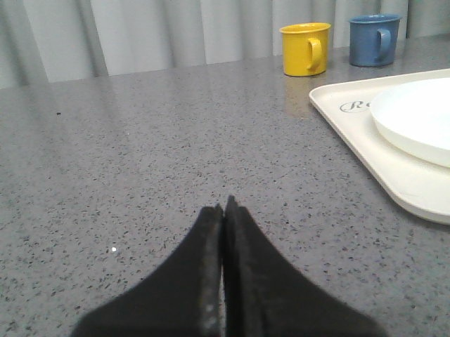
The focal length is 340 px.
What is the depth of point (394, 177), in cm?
26.3
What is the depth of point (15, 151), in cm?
40.2
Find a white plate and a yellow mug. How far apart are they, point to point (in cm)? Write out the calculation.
White plate: pixel (415, 116), depth ≈ 35.4 cm
Yellow mug: pixel (306, 48), depth ≈ 52.0 cm
Difference across the image ≈ 14.0 cm
Depth difference = 52.0 − 35.4 = 16.6 cm
Total distance = √(difference across the image² + depth difference²) = √(14.0² + 16.6²) = 21.7 cm
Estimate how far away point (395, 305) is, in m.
0.17
